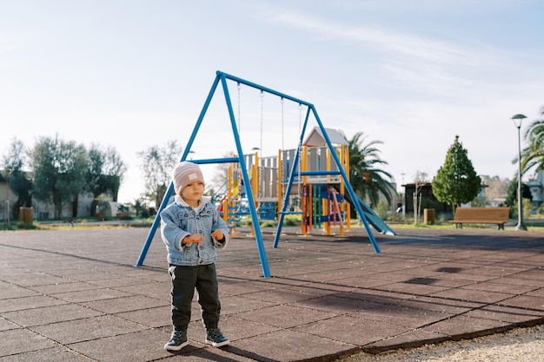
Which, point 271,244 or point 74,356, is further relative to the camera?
point 271,244

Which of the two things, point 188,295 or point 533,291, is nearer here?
point 188,295

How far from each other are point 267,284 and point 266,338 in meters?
2.40

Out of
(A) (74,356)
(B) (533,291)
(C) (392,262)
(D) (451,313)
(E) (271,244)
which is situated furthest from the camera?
(E) (271,244)

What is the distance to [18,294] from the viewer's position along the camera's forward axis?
5.15 meters

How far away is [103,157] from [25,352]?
157ft

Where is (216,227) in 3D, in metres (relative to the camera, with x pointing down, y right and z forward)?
(0.33, -0.39, 3.56)

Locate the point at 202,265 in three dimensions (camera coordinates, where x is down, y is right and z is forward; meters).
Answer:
(0.58, -0.48, 3.43)

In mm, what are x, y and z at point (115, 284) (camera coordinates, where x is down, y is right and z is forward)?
(1212, -1839, 5836)

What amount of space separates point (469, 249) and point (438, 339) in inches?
295

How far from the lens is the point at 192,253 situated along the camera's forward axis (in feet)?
11.0

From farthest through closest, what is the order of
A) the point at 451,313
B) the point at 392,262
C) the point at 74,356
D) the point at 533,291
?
1. the point at 392,262
2. the point at 533,291
3. the point at 451,313
4. the point at 74,356

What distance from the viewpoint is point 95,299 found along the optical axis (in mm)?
4879

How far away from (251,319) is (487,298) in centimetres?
245

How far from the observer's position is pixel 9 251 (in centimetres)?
1021

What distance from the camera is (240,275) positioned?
6648 millimetres

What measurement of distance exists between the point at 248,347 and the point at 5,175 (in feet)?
137

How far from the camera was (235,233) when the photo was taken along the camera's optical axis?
56.5ft

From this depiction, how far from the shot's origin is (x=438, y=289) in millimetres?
5430

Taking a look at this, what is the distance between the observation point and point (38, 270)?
7.11 meters

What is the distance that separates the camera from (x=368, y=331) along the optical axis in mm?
3650

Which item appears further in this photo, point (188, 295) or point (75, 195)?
point (75, 195)

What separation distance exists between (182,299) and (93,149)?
47.4 metres
